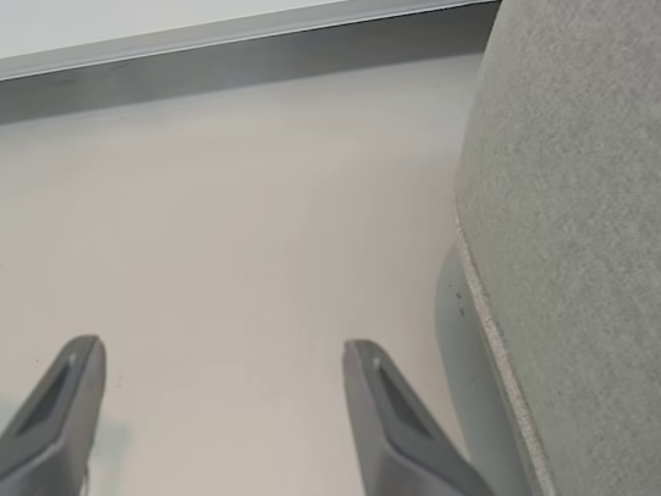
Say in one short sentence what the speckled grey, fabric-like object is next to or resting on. It is on the smooth, pale surface.
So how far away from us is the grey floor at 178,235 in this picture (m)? about 0.470 m
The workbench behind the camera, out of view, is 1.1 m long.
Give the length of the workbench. 1.1 m
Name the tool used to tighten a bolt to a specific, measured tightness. A torque wrench
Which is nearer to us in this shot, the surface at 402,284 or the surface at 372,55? the surface at 402,284
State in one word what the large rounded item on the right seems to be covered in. Fabric
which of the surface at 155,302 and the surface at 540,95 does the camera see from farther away the surface at 155,302
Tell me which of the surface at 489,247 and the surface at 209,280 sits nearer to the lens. the surface at 489,247
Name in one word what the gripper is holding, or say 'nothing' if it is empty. Nothing
